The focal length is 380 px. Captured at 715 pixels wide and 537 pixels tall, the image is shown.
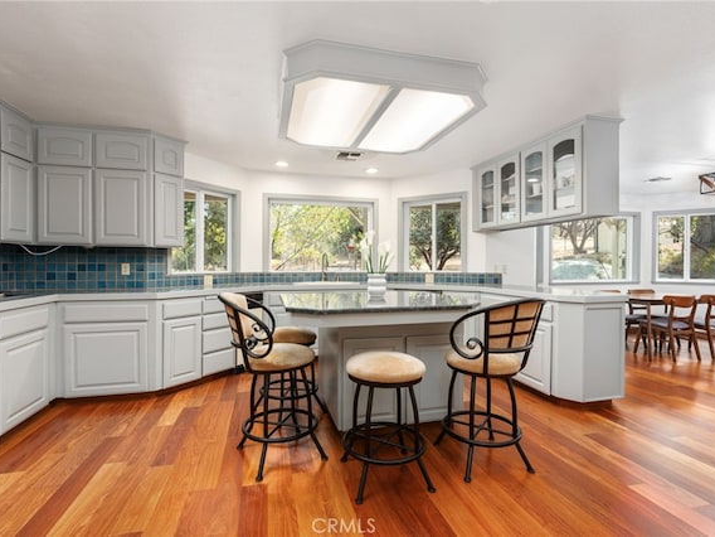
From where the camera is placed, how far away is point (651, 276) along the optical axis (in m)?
6.43

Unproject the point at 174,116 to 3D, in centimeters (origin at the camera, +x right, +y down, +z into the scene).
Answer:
(-146, -121, 304)

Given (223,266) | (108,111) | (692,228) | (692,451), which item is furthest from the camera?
(692,228)

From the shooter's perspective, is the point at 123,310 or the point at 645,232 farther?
the point at 645,232

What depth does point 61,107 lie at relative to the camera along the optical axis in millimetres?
2863

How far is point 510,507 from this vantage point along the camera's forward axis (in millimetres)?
1790

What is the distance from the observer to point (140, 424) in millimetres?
2722

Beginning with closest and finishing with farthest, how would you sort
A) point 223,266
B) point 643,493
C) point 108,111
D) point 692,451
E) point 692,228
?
1. point 643,493
2. point 692,451
3. point 108,111
4. point 223,266
5. point 692,228

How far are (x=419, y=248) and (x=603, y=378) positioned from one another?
262 centimetres

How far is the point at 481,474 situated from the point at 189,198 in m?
3.75

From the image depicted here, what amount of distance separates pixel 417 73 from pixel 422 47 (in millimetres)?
126

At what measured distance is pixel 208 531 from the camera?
163 centimetres

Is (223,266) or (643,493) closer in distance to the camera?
(643,493)

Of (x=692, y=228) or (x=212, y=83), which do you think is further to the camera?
(x=692, y=228)

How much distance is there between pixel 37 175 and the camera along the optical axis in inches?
123

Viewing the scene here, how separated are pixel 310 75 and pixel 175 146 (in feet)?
7.27

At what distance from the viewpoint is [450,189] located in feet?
15.8

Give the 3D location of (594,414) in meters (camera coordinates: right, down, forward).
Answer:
(1.83, 1.12, 2.94)

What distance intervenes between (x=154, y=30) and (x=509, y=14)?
5.74ft

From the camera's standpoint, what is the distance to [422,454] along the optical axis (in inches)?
81.1

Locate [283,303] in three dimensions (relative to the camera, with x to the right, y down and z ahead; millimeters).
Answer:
(-465, 218, 2408)

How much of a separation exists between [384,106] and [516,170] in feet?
7.27

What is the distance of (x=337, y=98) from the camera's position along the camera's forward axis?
219 centimetres
